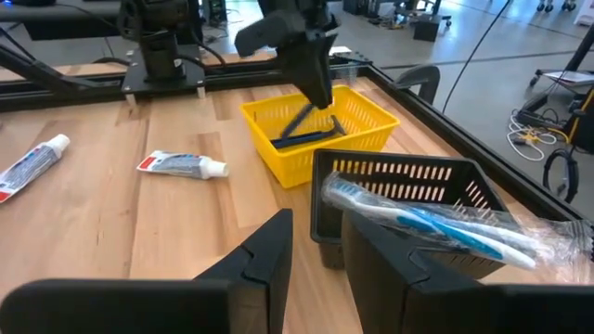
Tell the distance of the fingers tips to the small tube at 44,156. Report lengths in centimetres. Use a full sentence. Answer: Right now, the small tube at 44,156 is 37 centimetres from the gripper tips.
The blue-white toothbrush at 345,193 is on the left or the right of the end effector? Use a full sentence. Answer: To grasp the blue-white toothbrush at 345,193, the jaws have to slide right.
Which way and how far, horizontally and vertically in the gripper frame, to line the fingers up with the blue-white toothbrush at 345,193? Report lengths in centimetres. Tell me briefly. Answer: You'd move 3 centimetres right and 6 centimetres down.
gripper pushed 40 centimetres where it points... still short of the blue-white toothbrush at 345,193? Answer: Nope.
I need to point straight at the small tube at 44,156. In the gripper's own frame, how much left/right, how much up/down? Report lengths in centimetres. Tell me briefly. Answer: You'd move 29 centimetres left and 5 centimetres down.
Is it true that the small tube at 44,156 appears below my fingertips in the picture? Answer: Nope.
